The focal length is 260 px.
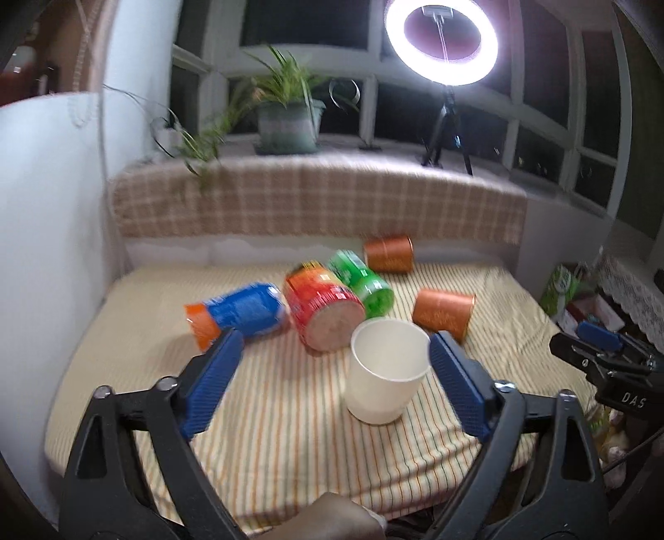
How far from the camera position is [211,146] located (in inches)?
13.70

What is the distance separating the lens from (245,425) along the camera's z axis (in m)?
0.212

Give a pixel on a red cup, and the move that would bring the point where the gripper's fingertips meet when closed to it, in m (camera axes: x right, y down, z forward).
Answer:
[323, 308], offset (-0.010, 0.014, 0.143)

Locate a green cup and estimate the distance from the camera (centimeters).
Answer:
(365,283), 34.6 centimeters

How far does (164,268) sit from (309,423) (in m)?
0.417

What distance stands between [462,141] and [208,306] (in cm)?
57.7

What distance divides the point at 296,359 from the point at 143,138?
0.626 meters

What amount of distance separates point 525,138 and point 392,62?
0.953 m

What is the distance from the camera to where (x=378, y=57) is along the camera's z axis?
857 mm

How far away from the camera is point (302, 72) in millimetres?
423

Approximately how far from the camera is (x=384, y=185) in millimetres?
433

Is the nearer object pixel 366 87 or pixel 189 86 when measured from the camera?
pixel 189 86

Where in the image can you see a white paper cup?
(386, 370)

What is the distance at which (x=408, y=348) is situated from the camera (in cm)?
23.4

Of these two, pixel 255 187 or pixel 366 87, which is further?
pixel 366 87

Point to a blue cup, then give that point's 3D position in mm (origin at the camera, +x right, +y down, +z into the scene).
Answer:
(240, 312), at (-110, 58, 286)

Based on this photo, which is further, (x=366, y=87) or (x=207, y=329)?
(x=366, y=87)

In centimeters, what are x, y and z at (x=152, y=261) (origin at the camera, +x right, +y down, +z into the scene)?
(-38.8, -0.4, 45.0)

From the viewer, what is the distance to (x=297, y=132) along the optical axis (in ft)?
1.516

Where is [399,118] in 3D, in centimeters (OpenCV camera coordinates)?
(31.2, -68.2, 104.6)

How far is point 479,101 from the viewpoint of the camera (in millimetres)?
983
